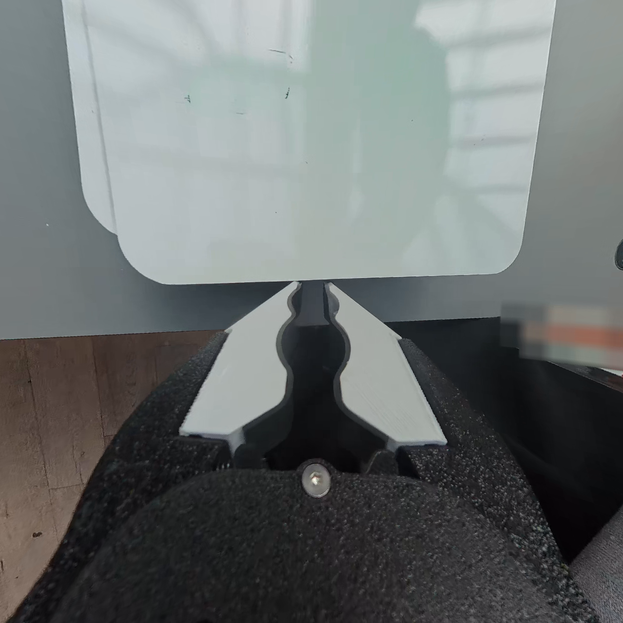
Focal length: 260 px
Could you figure out which of point <26, 274> and point <76, 622> is farther away?
Options: point <76, 622> | point <26, 274>
point <26, 274>
Range to point <517, 267>?
Options: 9.5 inches | 17.8 inches | 5.1 inches | 2.7 inches
9.5 inches
Along the viewing direction, how far away is point <96, 7>?
Options: 6.4 inches | 1.5 inches | 2.4 inches | 4.0 inches
4.0 inches
Point <190, 269> and point <26, 274>: distance?
Options: 4.3 inches | 6.2 inches
4.3 inches
Point <522, 393> and point <190, 269>: which is further from the camera?
Options: point <522, 393> | point <190, 269>
point <522, 393>
